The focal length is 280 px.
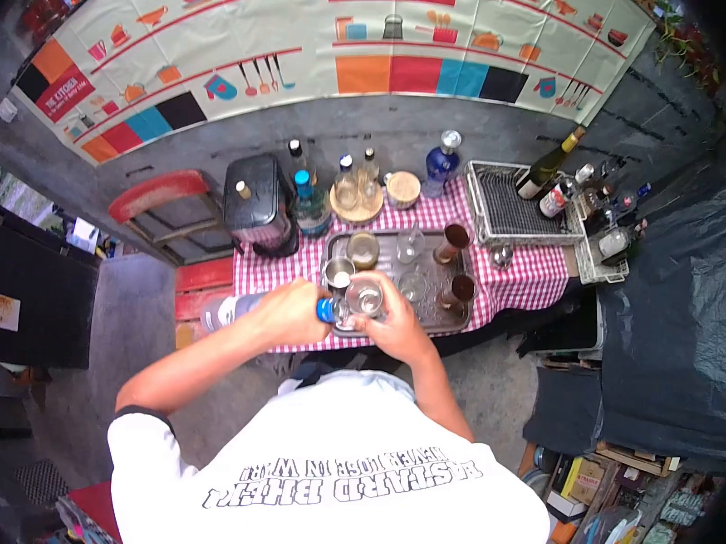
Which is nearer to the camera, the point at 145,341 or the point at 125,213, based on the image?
the point at 125,213

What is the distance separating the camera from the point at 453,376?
53.69 inches

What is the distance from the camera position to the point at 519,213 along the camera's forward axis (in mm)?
805

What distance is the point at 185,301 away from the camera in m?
1.039

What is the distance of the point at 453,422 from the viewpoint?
0.368 m

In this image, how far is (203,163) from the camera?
66.3cm

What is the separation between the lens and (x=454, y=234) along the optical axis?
646mm

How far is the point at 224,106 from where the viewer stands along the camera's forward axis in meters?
0.484

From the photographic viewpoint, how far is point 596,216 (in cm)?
70.1

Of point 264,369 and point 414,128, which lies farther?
point 264,369

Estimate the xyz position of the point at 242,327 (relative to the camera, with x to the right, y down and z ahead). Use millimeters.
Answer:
(-145, 68, 312)

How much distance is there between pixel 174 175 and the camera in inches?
25.88

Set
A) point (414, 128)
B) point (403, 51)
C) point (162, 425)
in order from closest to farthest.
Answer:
point (162, 425) → point (403, 51) → point (414, 128)

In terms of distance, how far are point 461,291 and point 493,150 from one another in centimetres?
45.4

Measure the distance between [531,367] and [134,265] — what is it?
8.879ft

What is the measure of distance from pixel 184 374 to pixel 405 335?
0.935 ft

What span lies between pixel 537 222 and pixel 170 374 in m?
1.031

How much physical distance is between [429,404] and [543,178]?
83.4 centimetres

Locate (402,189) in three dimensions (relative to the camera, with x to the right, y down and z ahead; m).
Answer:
(0.117, -0.241, 0.788)

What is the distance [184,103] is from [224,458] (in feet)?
2.178

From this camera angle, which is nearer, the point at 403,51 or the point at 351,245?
the point at 403,51

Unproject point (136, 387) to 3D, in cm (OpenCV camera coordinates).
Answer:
(-29.7, 15.4, 25.4)

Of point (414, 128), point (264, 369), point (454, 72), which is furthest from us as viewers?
point (264, 369)
